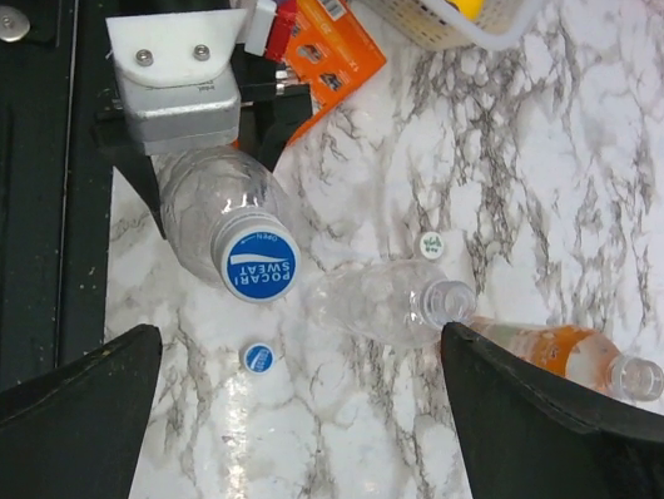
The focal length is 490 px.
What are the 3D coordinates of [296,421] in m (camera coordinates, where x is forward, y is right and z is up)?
(0.465, -0.034, -0.166)

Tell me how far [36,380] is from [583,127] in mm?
654

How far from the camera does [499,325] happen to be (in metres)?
0.449

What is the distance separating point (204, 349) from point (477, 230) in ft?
1.040

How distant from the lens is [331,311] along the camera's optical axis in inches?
18.79

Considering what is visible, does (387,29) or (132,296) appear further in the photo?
(387,29)

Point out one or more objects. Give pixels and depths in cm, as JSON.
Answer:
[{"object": "orange bottle", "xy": [566, 352], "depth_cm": 36.1}, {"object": "orange box", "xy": [328, 48], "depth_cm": 47.6}, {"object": "whitish cap", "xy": [430, 245], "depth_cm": 51.5}, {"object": "loose blue cap", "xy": [258, 359], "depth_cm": 44.3}]

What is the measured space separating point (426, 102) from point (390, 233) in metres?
0.150

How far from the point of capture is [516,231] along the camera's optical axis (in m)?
0.566

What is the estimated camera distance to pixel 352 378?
488mm

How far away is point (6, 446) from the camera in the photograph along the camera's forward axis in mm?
73

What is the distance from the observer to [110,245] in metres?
0.422

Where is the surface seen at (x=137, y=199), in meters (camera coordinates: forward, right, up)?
(0.431, -0.172, 0.044)

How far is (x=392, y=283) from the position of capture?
0.331 m

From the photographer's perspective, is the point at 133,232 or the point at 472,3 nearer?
the point at 133,232

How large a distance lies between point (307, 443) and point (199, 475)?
0.341ft

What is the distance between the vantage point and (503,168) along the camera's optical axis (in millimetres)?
566

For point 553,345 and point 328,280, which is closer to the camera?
point 553,345
